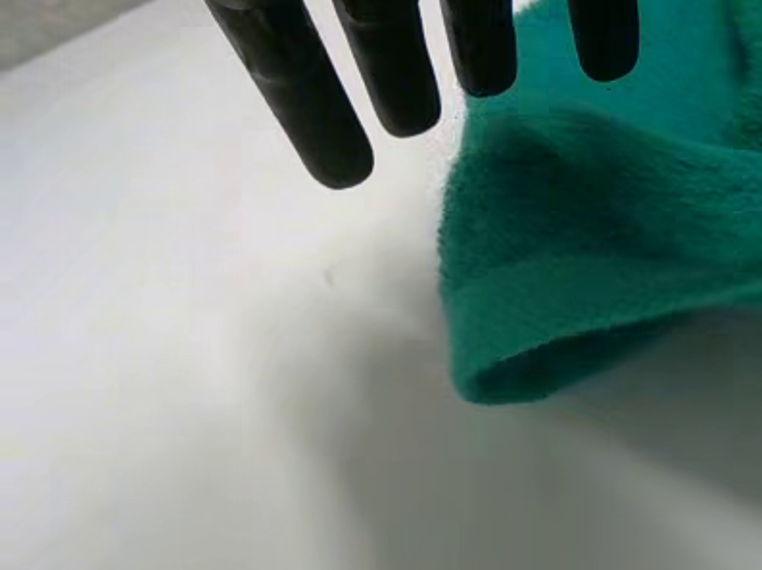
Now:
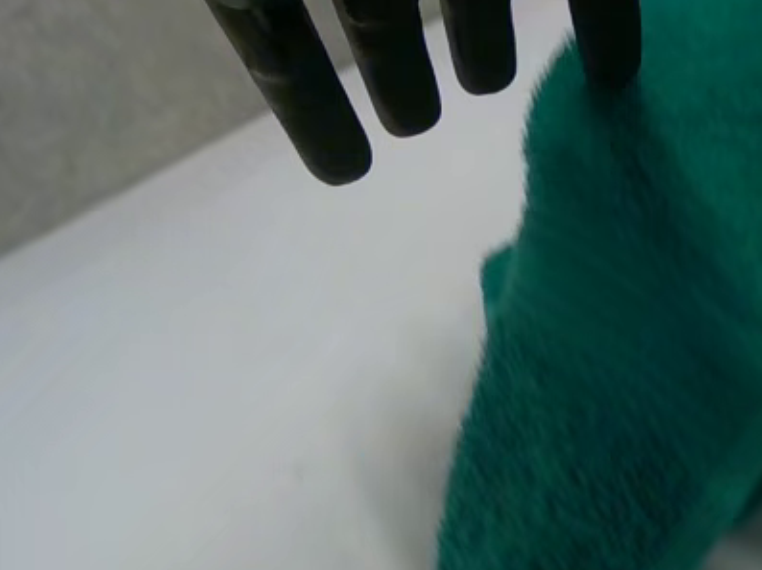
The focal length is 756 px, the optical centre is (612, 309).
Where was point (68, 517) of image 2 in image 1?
[49, 349]
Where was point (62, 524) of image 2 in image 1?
[44, 356]
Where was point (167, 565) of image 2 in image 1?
[188, 376]
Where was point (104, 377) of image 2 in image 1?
[55, 225]
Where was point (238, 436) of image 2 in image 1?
[241, 259]
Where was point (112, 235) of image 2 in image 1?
[22, 102]
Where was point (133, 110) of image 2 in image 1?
out of view
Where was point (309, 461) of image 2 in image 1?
[333, 272]
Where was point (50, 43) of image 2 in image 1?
out of view
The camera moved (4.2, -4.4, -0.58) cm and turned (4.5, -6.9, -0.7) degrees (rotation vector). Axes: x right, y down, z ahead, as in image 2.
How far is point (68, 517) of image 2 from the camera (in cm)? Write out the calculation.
Match in image 1: (49, 349)
Lens distortion: small
Without the rotation = (49, 349) rotated by (-4.5, 6.9, 0.7) degrees = (176, 398)
Shift in y = 398 − 517 = -119 px
Pixels from centre = 398 − 309 = 89 px
Depth = (focal length × move down − pixels from centre × move ahead) / shift = (756 × (-4.4) − 89 × (-0.58)) / (-119) = (-3326.4 − (-51.62)) / (-119) = -3274.78 / (-119) = 27.5 cm
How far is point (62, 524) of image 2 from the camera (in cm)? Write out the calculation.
Match in image 1: (44, 356)
Lens distortion: small
Without the rotation = (44, 356) rotated by (-4.5, 6.9, 0.7) degrees = (171, 404)
Shift in y = 404 − 524 = -120 px
Pixels from centre = 404 − 309 = 95 px
Depth = (focal length × move down − pixels from centre × move ahead) / shift = (756 × (-4.4) − 95 × (-0.58)) / (-120) = (-3326.4 − (-55.1)) / (-120) = -3271.3 / (-120) = 27.3 cm
